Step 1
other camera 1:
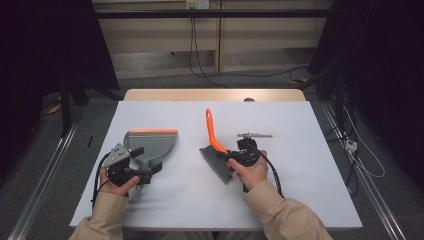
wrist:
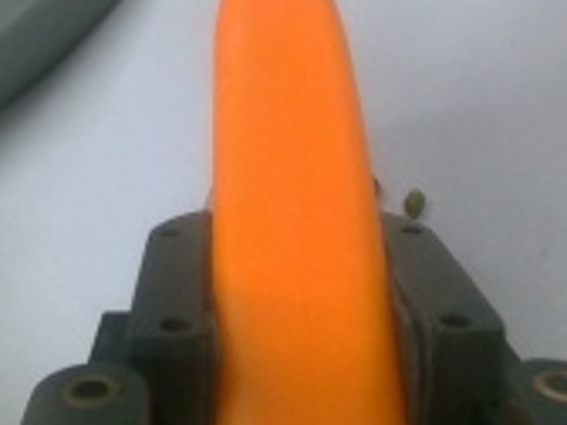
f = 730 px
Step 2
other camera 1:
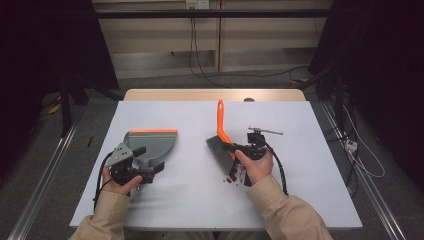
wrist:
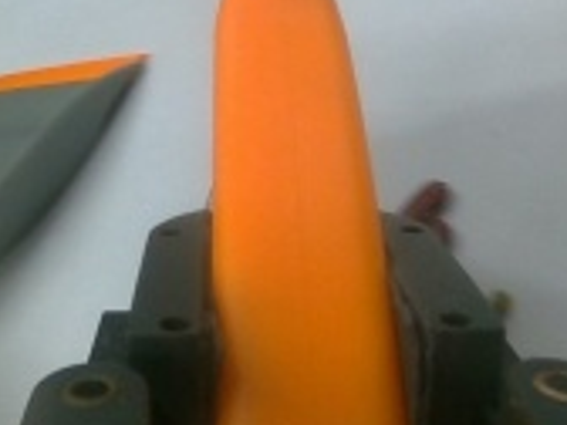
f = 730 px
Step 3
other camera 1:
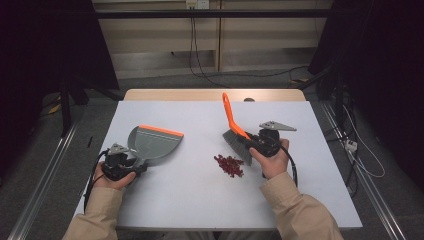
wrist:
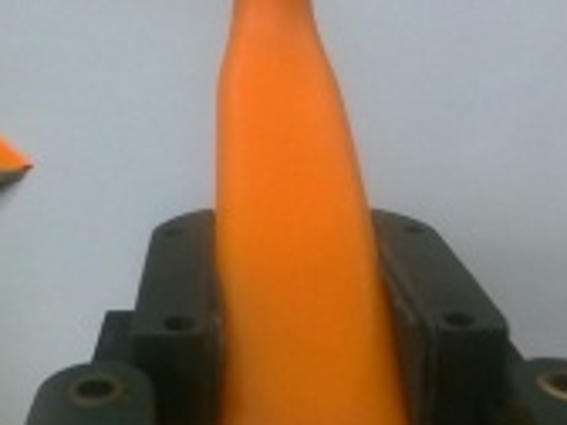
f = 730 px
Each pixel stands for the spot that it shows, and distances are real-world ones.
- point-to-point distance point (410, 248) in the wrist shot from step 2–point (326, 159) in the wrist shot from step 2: 0.016 metres
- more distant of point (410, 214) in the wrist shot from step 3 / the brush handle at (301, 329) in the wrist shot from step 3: point (410, 214) in the wrist shot from step 3
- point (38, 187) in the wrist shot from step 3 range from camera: 0.288 metres
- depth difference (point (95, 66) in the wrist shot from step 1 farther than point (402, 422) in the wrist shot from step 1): 0.166 metres
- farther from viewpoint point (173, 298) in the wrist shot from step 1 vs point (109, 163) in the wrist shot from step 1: point (109, 163) in the wrist shot from step 1
